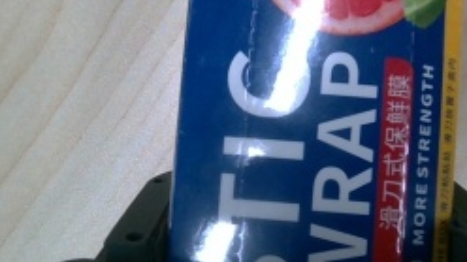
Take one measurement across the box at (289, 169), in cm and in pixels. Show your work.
True size ≈ 5.0 cm
Edges: (176, 165), (453, 177)
Apparent size = √((453 − 176)² + (177 − 165)²) = 277 px
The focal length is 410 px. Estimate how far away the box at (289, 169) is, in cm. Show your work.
Depth = focal length × true size / apparent size = 410 × 5.0 / 277 = 7.4 cm
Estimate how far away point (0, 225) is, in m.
0.118
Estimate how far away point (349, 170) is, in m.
0.069
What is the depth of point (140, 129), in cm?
12.0
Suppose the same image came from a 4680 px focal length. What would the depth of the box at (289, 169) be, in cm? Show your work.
Depth = focal length × true size / apparent size = 4680 × 5.0 / 277 = 84.5 cm
